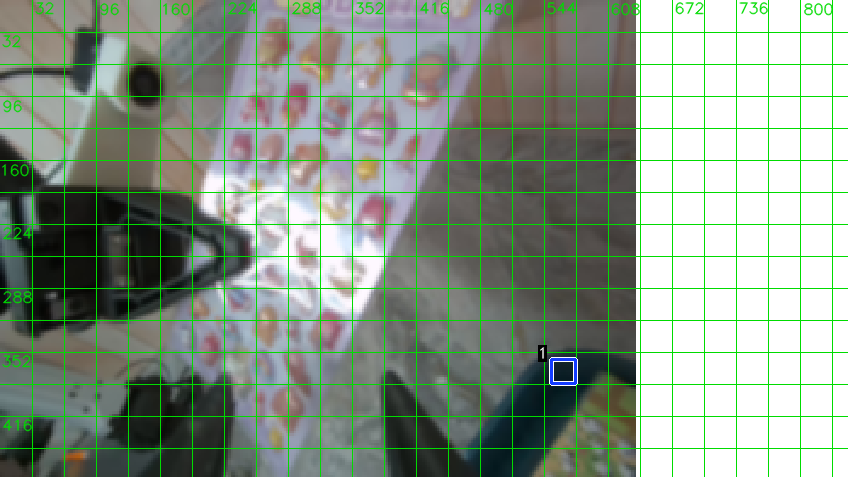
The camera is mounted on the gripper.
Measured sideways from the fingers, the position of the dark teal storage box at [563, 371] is 20.8cm right.
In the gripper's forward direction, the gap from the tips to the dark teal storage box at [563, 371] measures 8.9cm.
